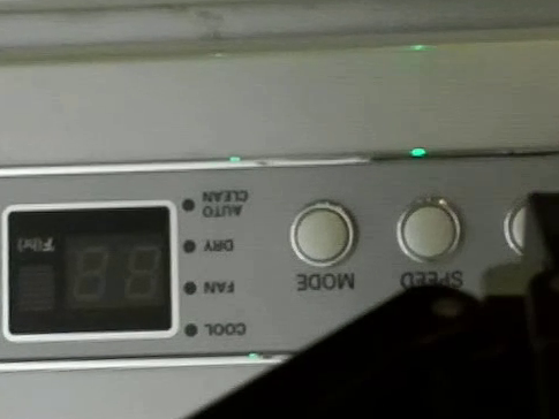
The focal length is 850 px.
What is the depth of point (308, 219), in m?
0.203
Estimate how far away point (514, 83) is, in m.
0.204
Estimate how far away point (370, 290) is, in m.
0.202
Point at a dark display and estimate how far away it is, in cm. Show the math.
Location: (85, 254)
Opposite edges: (8, 272), (170, 269)
Span in pixels = sqrt((170 - 8)^2 + (272 - 269)^2) = 162 px
True span ≈ 4.0 cm
Distance = focal length * true span / span in pixels = 850 * 4.0 / 162 = 21.0 cm
